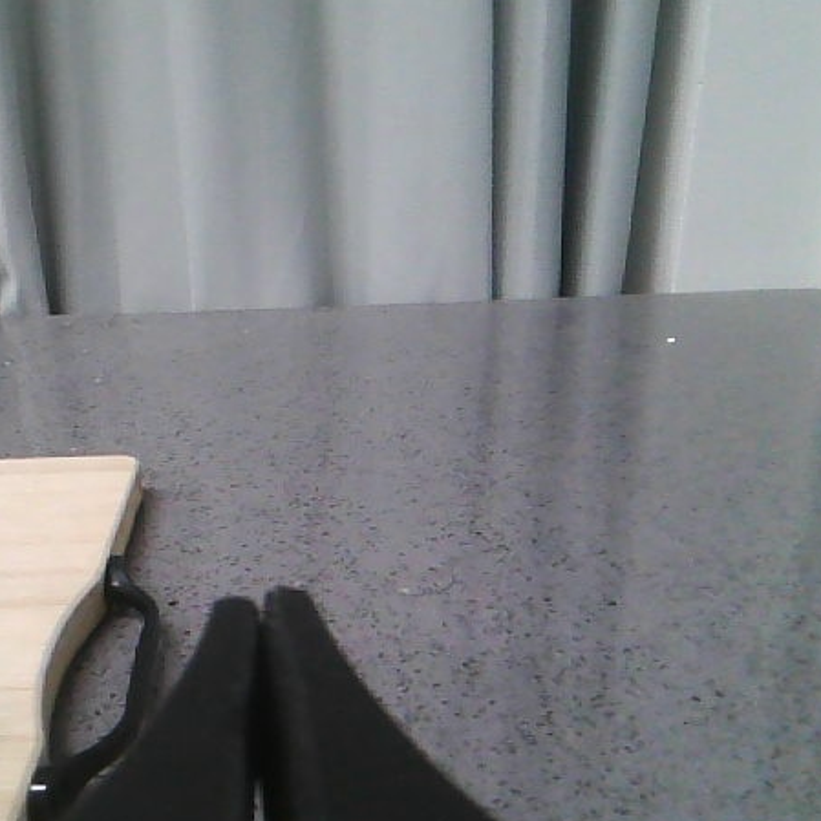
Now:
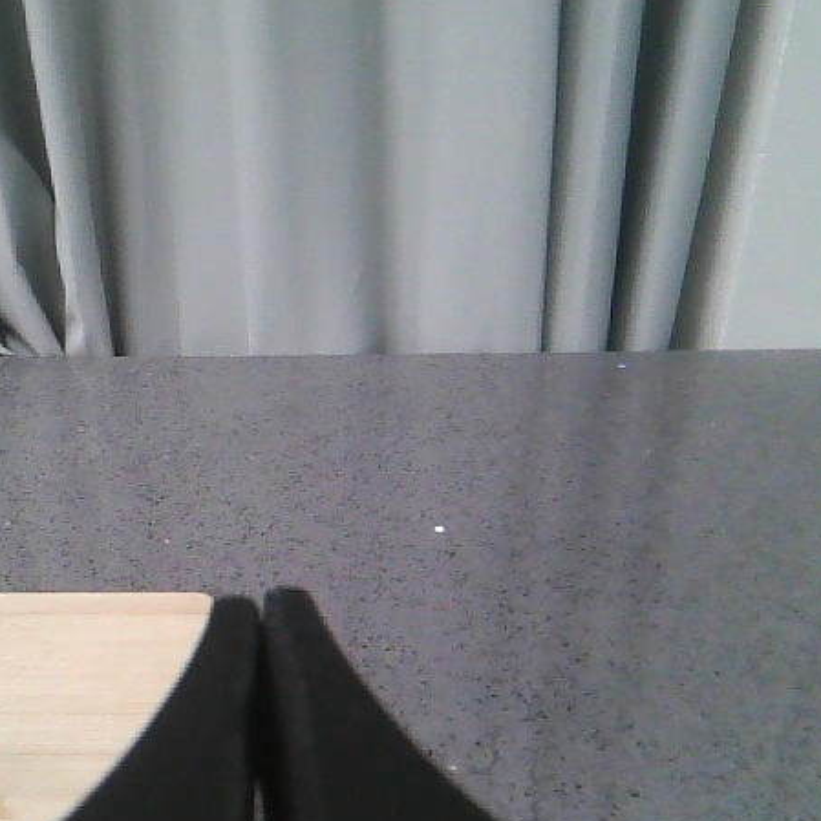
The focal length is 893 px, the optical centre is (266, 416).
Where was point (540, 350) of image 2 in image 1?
[491, 298]
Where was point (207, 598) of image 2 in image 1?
[133, 461]
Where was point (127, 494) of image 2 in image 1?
[52, 407]
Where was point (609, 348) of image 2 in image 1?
[562, 294]
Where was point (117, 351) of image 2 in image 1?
[53, 310]
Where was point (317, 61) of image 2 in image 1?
out of view
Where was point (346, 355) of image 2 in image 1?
[292, 308]
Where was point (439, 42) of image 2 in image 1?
out of view
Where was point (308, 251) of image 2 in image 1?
[251, 199]
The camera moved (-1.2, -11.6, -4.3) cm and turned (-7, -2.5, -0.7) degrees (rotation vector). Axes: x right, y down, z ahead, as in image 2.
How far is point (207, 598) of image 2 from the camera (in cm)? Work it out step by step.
In image 1: (133, 461)
Lens distortion: small
With the camera's turn undone = (133, 461) rotated by (7, 2.5, 0.7) degrees = (173, 350)
Parallax in y = 350 - 598 = -248 px
Pixels from centre = 350 - 416 = -66 px
Depth = (focal length · move down - pixels from centre · move ahead) / parallax = (893 · (-11.6) - (-66) · (-4.3)) / (-248) = (-10358.8 - 283.8) / (-248) = -10642.6 / (-248) = 42.9 cm
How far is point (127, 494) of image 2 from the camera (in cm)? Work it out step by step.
In image 1: (52, 407)
Lens distortion: small
With the camera's turn undone = (52, 407) rotated by (7, 2.5, 0.7) degrees = (92, 295)
Parallax in y = 295 - 494 = -199 px
Pixels from centre = 295 - 416 = -121 px
Depth = (focal length · move down - pixels from centre · move ahead) / parallax = (893 · (-11.6) - (-121) · (-4.3)) / (-199) = (-10358.8 - 520.3) / (-199) = -10879.1 / (-199) = 54.7 cm
